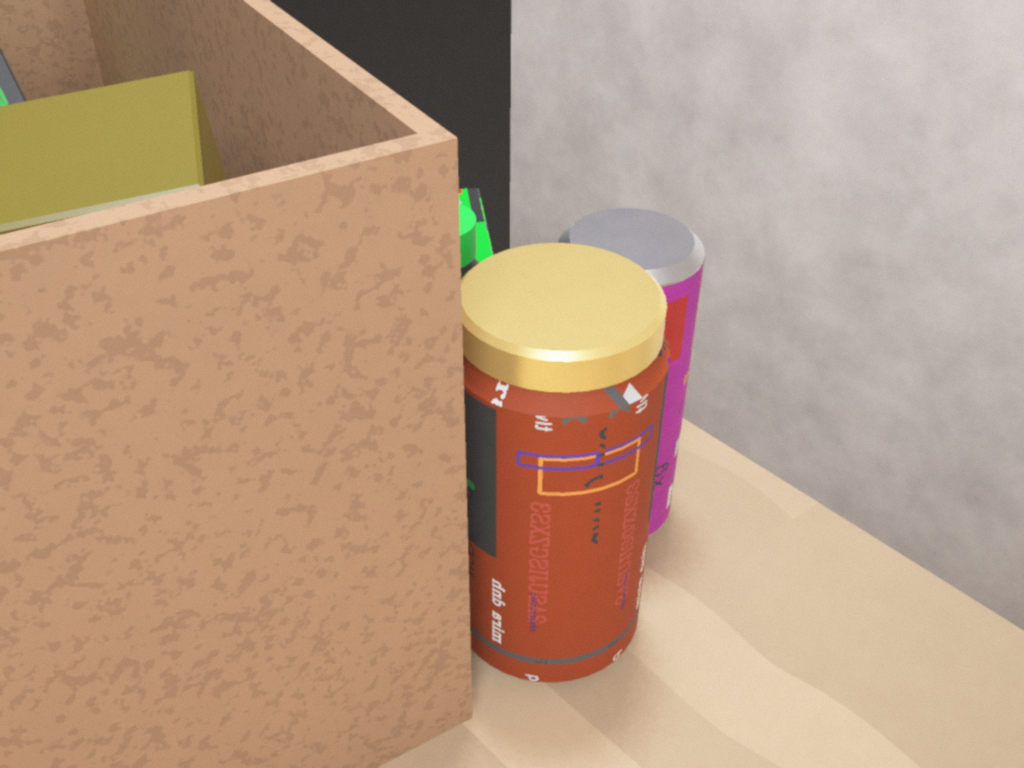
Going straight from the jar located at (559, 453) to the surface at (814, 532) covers 0.183m.
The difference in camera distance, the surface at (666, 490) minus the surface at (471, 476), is 0.096m.
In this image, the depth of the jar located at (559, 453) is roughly 0.309m.
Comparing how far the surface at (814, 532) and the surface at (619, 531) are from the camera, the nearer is the surface at (619, 531).
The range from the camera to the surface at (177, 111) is 0.263m.
